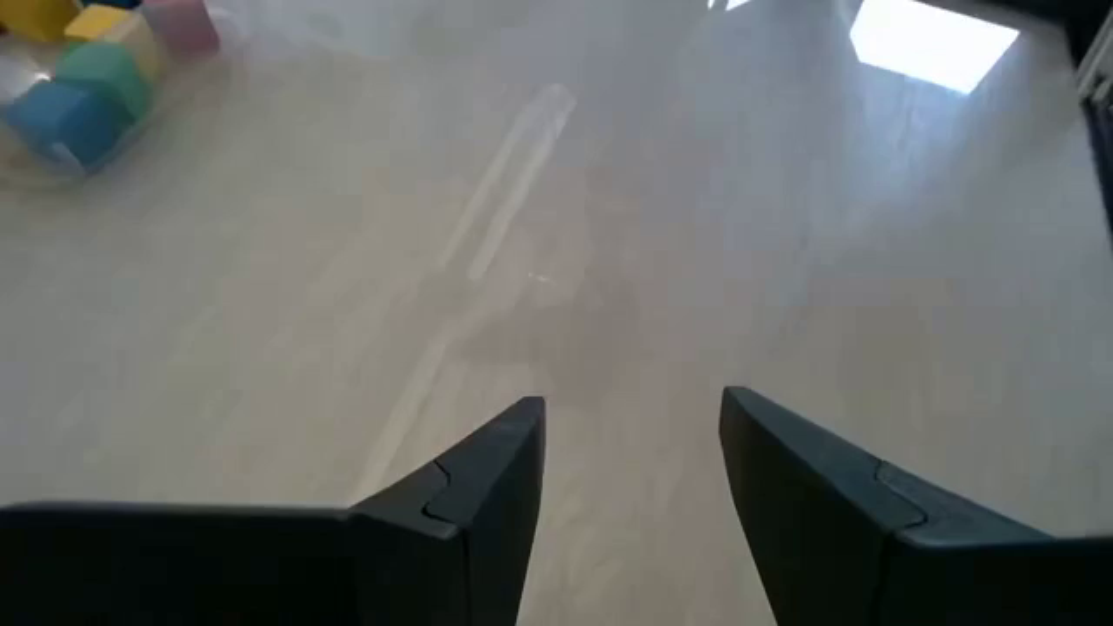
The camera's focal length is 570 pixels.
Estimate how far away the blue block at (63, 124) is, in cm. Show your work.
Actual span ≈ 4.1 cm
Endpoints: (47, 157), (82, 87)
Apparent span = √((82 - 47)² + (157 - 87)²) = 78 px
Depth = focal length · actual span / apparent span = 570 · 4.1 / 78 = 30.0 cm
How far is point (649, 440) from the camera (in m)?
0.264
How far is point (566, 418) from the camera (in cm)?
26.5
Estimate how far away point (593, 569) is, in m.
0.233
